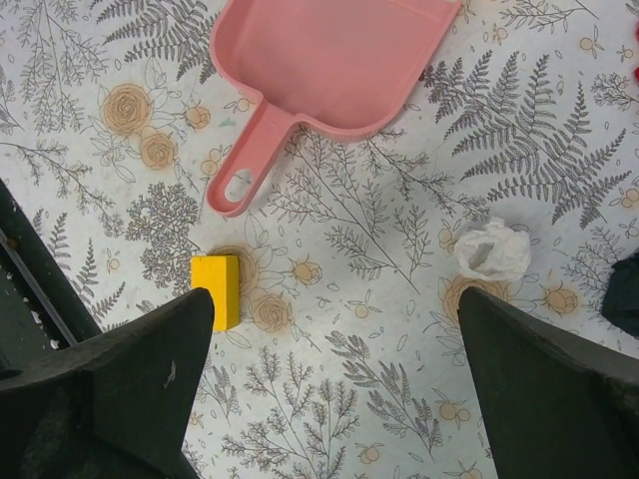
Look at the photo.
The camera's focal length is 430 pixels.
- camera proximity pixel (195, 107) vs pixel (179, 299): pixel (179, 299)
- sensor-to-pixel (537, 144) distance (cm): 29
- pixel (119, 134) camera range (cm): 33
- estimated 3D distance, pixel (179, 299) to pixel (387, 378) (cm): 21
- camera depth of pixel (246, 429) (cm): 31
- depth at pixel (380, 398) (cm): 30
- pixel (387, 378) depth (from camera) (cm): 30
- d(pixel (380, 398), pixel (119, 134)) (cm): 27
